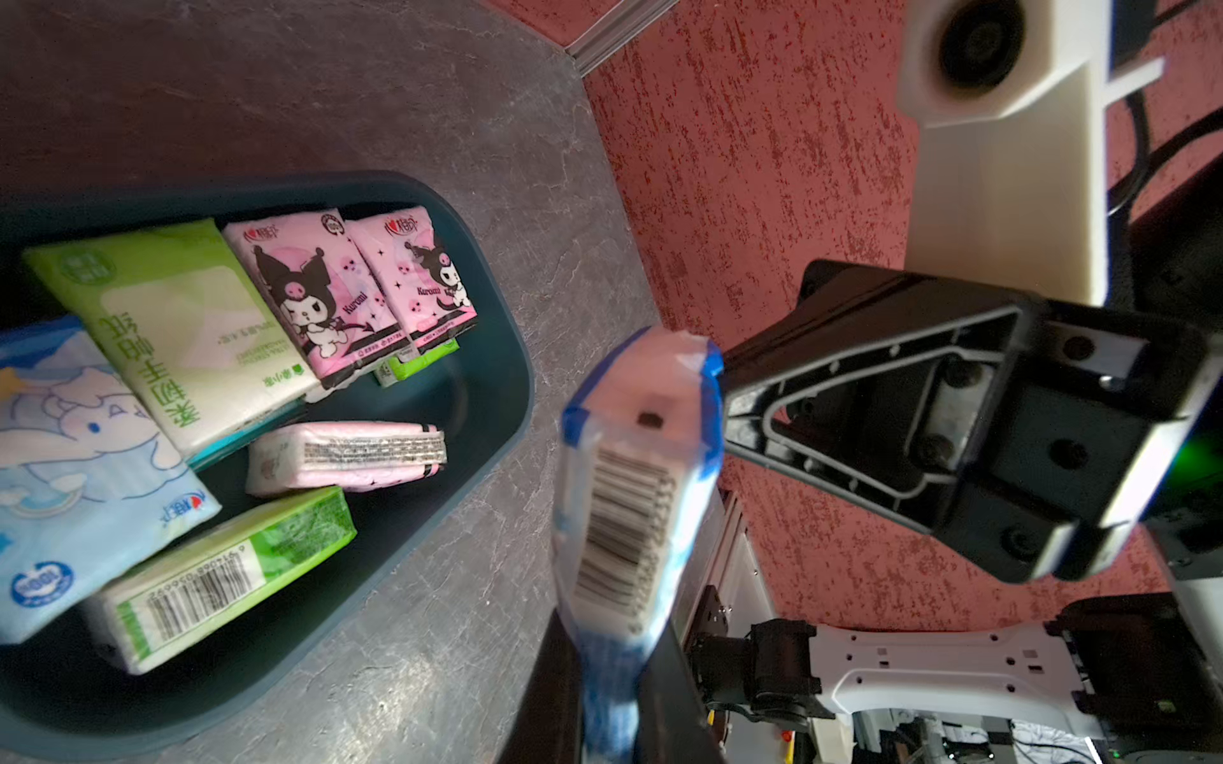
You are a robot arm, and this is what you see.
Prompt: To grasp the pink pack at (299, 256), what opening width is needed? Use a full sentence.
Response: The pink pack at (299, 256) is roughly 0.047 meters across.

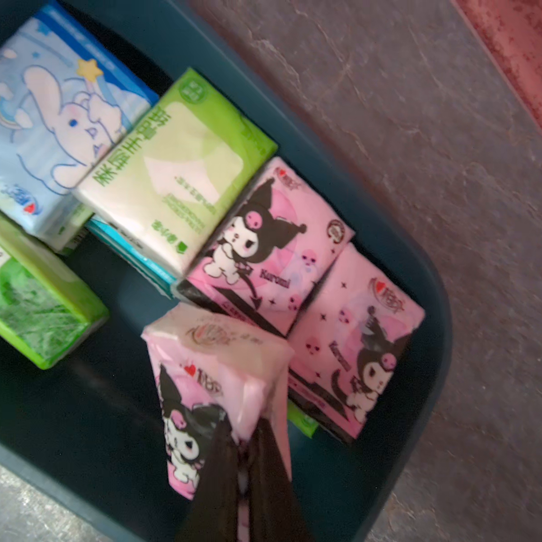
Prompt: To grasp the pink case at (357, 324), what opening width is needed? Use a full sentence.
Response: The pink case at (357, 324) is roughly 0.051 meters across.

